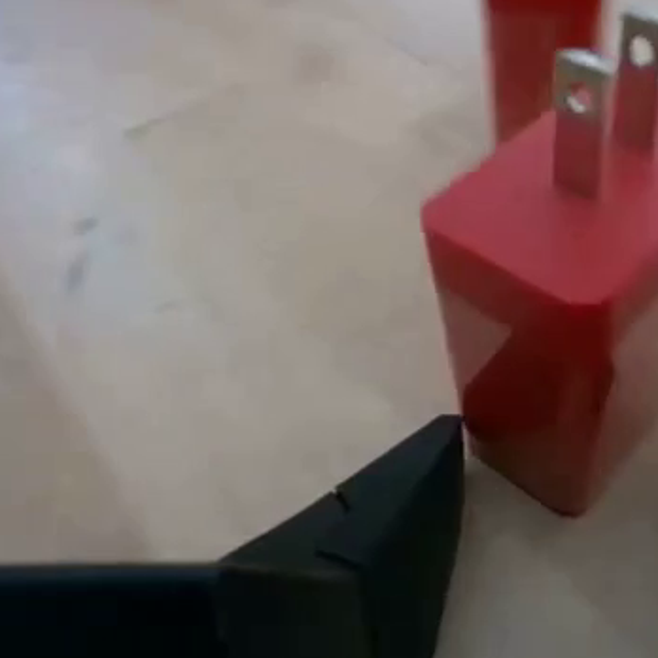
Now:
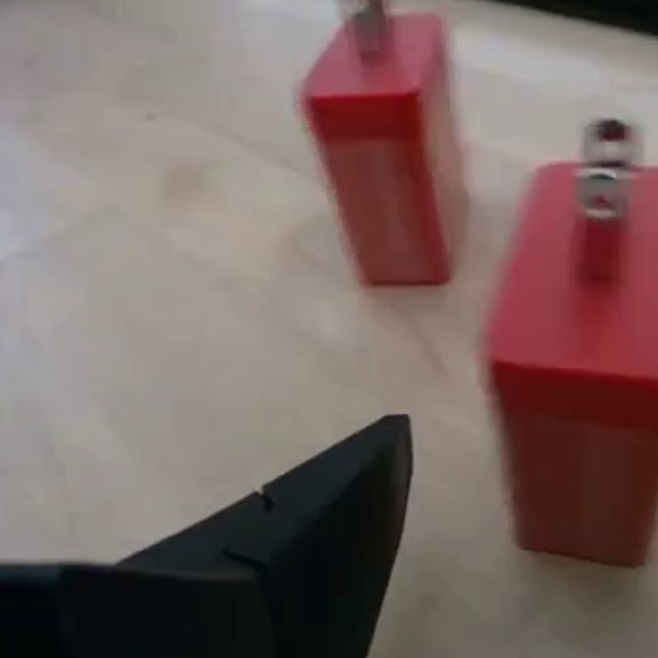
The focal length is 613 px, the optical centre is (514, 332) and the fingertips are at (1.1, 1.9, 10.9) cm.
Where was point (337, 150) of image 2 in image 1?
[504, 20]
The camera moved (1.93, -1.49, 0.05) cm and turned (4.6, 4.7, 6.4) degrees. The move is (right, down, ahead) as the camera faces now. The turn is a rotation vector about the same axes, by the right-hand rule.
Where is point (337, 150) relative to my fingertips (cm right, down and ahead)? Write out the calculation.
In image 1: (504, 20)
Lens distortion: small
With the camera's turn undone = (504, 20) rotated by (-4.6, -4.7, -6.4) degrees = (424, 83)
Shift in x = 424 − 337 = 87 px
Pixels from centre = 424 − 514 = -90 px
Depth = (focal length × move right − pixels from centre × move ahead) / shift = (613 × 1.93 − (-90) × 0.05) / 87 = (1183.09 − (-4.5)) / 87 = 1187.59 / 87 = 13.7 cm
Right of the camera = (x − centre x) × depth / focal length = (337 − 514) × 13.7 / 613 = -4.0 cm
Down from the camera = (y − centre y) × depth / focal length = (150 − 332) × 13.7 / 613 = -4.1 cm
From the fingertips = (right, down, depth) − fingertips = (-4.0, -4.1, 13.7) − (1.1, 1.9, 10.9) = (-5.1, -6.0, 2.8) cm
Between the fingers? no
